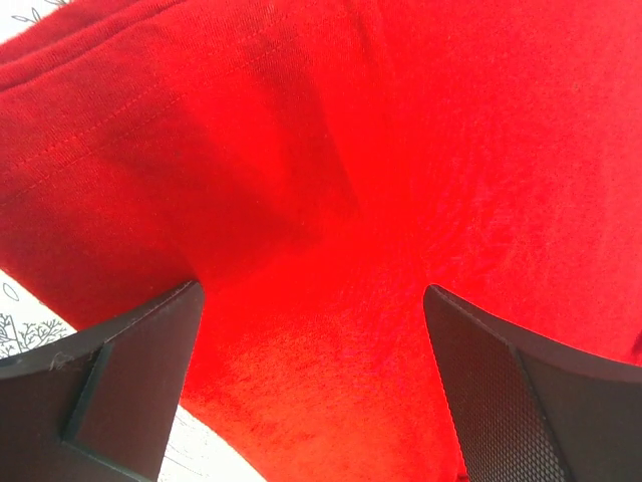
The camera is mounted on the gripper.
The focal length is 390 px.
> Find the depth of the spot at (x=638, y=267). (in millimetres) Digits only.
275
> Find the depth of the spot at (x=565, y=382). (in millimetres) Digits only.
64
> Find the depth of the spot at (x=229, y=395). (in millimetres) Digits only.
185
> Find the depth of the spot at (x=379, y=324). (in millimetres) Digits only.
203
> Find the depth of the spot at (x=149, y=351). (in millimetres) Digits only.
104
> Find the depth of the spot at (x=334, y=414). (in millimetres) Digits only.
226
